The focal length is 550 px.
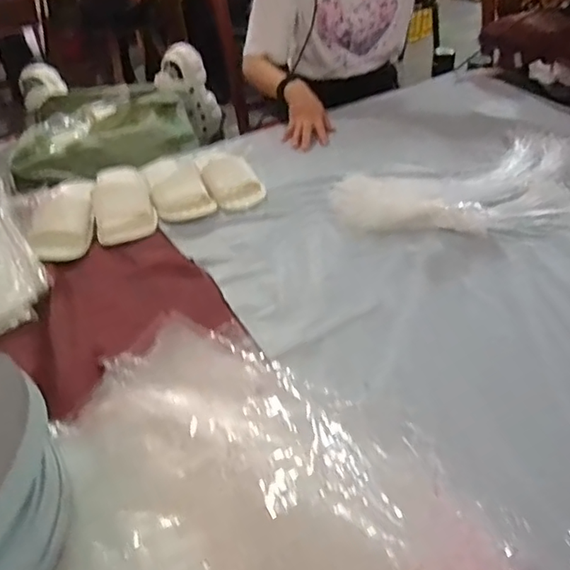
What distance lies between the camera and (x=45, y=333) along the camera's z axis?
29.10 inches

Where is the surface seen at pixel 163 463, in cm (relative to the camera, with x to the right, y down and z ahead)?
(-11.2, 16.5, 52.3)

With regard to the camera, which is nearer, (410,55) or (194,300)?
(194,300)

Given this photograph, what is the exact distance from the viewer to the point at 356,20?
1168mm

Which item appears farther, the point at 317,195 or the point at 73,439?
the point at 317,195

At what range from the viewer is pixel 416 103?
113.3cm

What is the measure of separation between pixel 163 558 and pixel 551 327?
50.5 centimetres

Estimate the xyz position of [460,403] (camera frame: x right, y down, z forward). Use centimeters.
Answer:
(19.4, 13.1, 60.6)

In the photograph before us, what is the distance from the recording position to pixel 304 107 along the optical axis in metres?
1.091

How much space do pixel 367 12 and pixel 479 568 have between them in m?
1.084

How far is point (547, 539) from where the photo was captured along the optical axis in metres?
0.486

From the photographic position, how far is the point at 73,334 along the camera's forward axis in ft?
2.391

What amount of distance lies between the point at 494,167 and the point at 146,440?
27.98 inches

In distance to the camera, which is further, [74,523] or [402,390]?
[402,390]

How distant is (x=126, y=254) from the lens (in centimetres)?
86.0

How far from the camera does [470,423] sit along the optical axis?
584 mm

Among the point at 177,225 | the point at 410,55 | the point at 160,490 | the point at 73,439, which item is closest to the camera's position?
the point at 160,490

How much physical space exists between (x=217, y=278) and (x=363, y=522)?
474 millimetres

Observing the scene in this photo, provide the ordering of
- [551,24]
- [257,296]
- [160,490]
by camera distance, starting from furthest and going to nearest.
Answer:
[551,24] > [257,296] > [160,490]

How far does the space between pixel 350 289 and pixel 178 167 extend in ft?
1.431

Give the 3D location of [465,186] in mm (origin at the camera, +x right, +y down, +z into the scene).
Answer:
(298, -163, 892)

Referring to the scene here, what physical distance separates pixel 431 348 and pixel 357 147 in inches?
20.10

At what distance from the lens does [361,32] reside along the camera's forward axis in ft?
3.889
